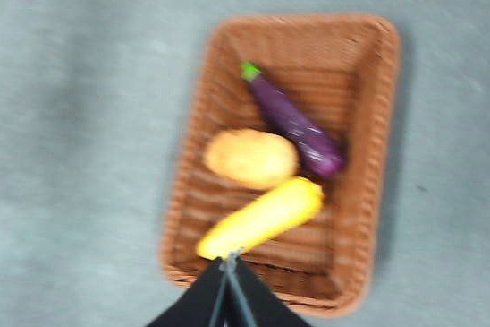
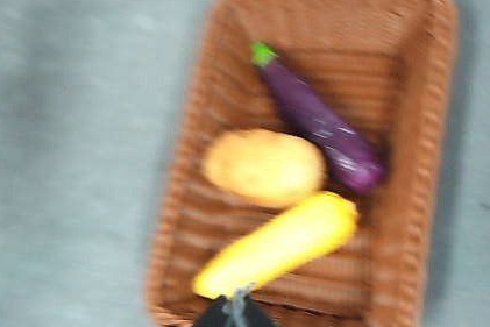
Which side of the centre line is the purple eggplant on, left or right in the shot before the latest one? right
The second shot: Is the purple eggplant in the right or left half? right
